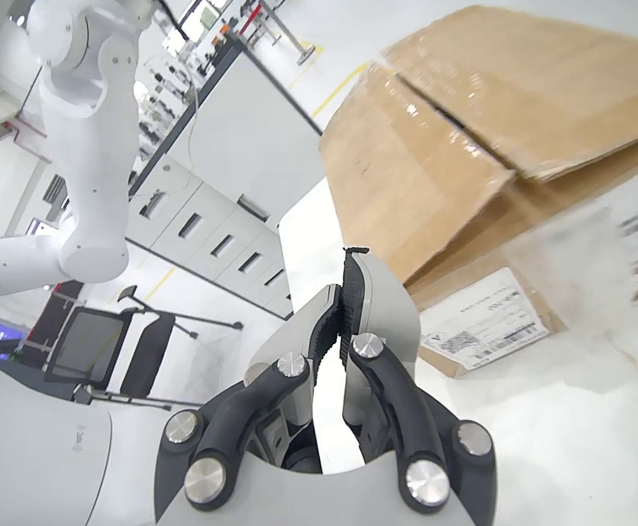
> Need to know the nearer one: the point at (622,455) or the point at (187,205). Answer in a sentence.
Comparing the point at (622,455) and the point at (187,205), the smaller distance from the camera belongs to the point at (622,455).
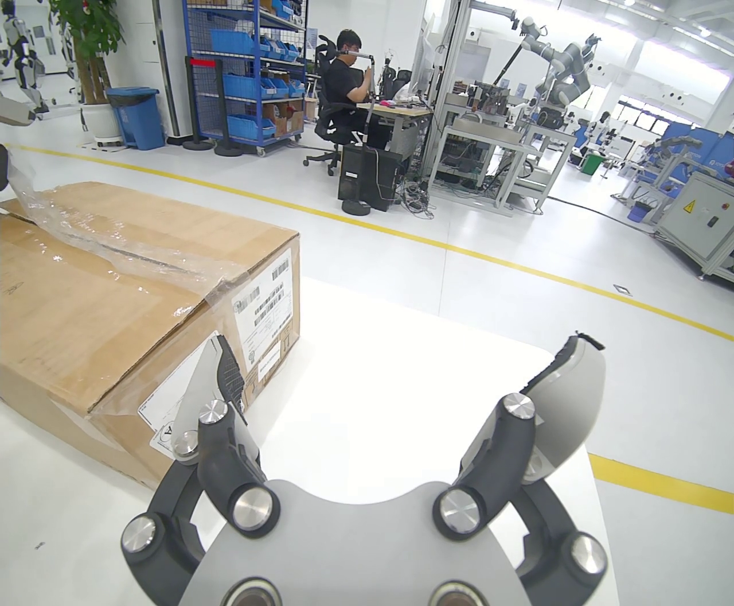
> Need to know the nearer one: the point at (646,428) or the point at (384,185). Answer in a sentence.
Comparing the point at (646,428) and the point at (384,185), the smaller distance from the camera belongs to the point at (646,428).
